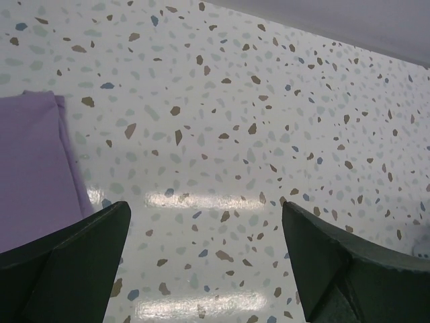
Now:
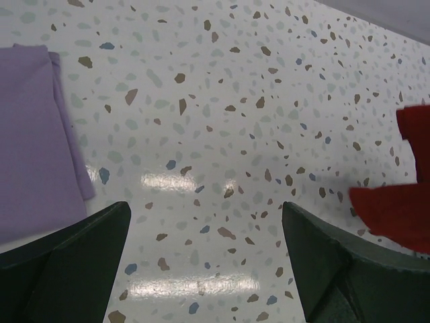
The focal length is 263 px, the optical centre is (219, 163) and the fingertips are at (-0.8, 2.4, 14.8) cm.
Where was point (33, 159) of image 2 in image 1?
[41, 195]
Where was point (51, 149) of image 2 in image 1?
[57, 185]
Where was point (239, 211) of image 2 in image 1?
[236, 234]
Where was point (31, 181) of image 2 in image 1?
[39, 215]
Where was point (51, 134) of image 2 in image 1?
[57, 171]
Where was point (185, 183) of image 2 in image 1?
[183, 209]
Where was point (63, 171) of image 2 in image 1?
[68, 205]
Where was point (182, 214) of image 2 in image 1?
[181, 239]
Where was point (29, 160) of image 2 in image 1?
[38, 196]
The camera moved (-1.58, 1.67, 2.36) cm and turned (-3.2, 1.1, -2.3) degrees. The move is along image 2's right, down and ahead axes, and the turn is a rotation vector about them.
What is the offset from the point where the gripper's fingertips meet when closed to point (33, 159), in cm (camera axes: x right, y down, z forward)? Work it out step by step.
Same point in image 1: (41, 195)
Lens distortion: small
Without the rotation = (41, 195) rotated by (3.2, -1.1, 2.3) degrees = (34, 173)
Shift in y = 173 - 159 = 14 px
Pixels from centre = 173 - 163 = 10 px
Depth = (focal length * move down - pixels from centre * move ahead) / shift = (263 * 1.67 - 10 * 2.36) / 14 = (439.21 - 23.6) / 14 = 415.61 / 14 = 29.7 cm
Right of the camera ~ -21.4 cm
Down from the camera ~ -0.5 cm
Offset = (right, down, depth) - fingertips = (-21.4, -0.5, 29.7) - (-0.8, 2.4, 14.8) = (-20.6, -2.9, 14.9) cm
Between the fingers? no
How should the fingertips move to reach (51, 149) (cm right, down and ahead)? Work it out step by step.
Same point in image 1: (57, 185)
Lens distortion: small
Without the rotation = (57, 185) rotated by (3.2, -1.1, 2.3) degrees = (50, 164)
Shift in y = 164 - 149 = 15 px
Pixels from centre = 164 - 163 = 1 px
Depth = (focal length * move down - pixels from centre * move ahead) / shift = (263 * 1.67 - 1 * 2.36) / 15 = (439.21 - 2.36) / 15 = 436.85 / 15 = 29.1 cm
Right of the camera ~ -18.8 cm
Down from the camera ~ -1.6 cm
Offset = (right, down, depth) - fingertips = (-18.8, -1.6, 29.1) - (-0.8, 2.4, 14.8) = (-18.0, -4.0, 14.3) cm
Between the fingers? no
